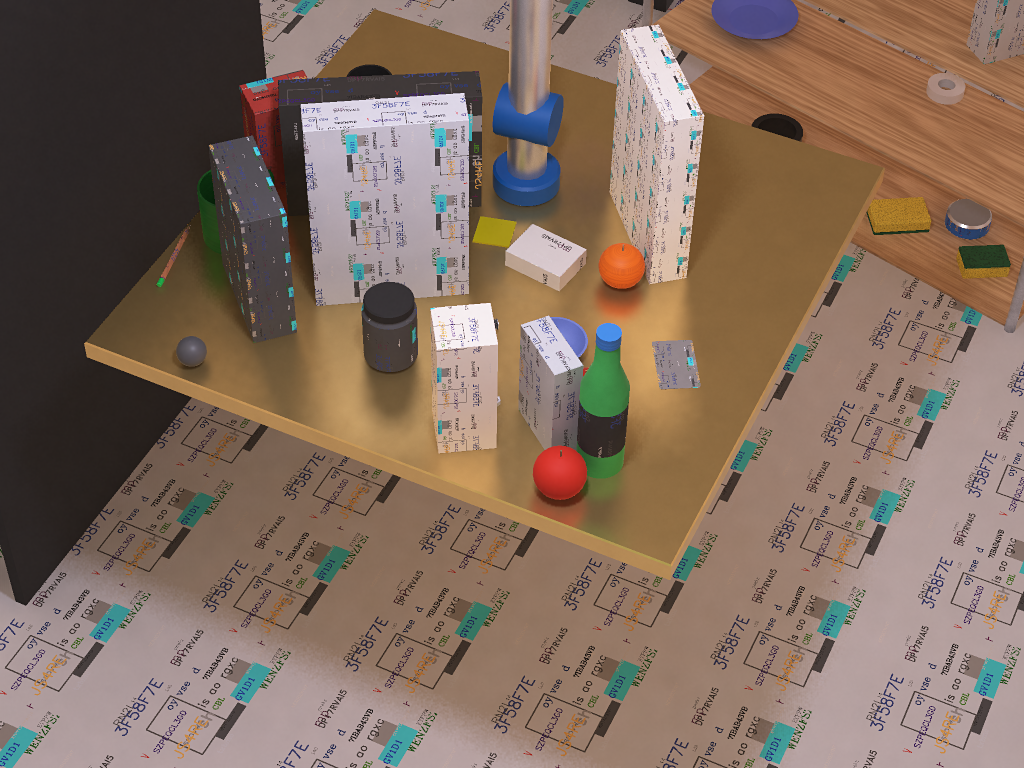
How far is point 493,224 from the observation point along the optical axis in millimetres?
2840

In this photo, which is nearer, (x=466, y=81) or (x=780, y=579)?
(x=466, y=81)

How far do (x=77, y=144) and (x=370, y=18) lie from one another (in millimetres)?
519

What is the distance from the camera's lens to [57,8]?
2755mm

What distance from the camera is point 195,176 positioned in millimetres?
3289

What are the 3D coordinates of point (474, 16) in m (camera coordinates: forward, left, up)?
(4.304, 0.079, 0.778)

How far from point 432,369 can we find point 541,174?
458mm

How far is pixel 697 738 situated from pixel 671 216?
0.87 meters

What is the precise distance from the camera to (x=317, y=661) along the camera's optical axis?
318.1cm

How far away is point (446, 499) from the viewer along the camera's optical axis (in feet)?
11.18

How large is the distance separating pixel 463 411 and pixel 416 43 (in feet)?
2.73

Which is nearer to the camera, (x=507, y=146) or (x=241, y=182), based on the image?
(x=241, y=182)

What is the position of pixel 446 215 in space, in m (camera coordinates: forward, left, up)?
(2.638, 0.085, 0.219)

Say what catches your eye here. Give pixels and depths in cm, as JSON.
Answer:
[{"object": "pencil", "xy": [173, 257], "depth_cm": 277.8}, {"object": "card", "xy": [676, 364], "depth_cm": 266.5}]

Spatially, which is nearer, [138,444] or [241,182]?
[241,182]

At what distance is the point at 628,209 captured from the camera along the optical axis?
280.5cm

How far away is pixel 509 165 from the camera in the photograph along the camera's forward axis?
9.368 feet

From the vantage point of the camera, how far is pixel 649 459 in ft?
8.38
